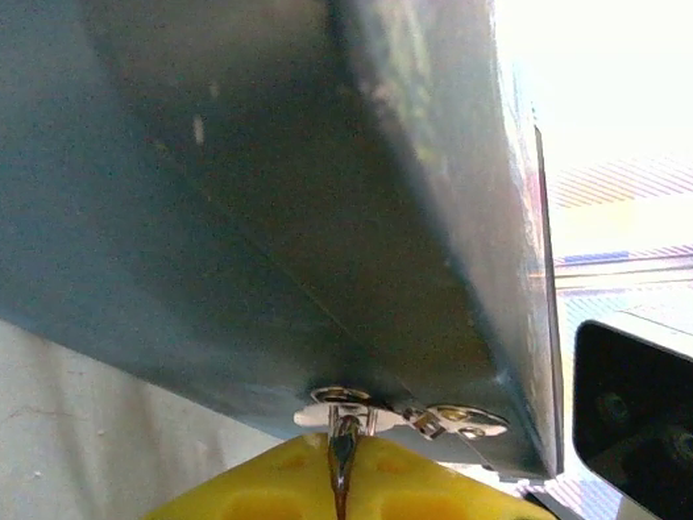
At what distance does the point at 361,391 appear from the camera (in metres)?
0.091

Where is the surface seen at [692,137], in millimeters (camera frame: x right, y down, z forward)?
(362, -128, 546)

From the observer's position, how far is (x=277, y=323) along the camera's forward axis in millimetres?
69

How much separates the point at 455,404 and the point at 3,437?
0.240ft

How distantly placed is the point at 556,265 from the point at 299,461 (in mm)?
802

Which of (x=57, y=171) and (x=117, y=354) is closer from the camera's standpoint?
(x=57, y=171)

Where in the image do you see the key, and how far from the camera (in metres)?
(344, 423), 0.092 metres

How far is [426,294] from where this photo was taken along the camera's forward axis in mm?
56

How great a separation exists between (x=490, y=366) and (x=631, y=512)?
102 millimetres

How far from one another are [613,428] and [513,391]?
0.063 meters

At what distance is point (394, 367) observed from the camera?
3.04 inches

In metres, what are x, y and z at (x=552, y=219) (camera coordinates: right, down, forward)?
(0.278, -0.055, 0.703)

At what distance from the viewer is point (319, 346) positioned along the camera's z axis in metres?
0.074

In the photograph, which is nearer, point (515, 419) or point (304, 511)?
point (304, 511)

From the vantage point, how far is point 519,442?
10.9cm

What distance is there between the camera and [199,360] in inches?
3.49

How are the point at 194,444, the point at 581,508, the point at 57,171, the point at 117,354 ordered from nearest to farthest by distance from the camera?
the point at 57,171
the point at 117,354
the point at 194,444
the point at 581,508

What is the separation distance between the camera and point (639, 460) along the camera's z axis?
120mm
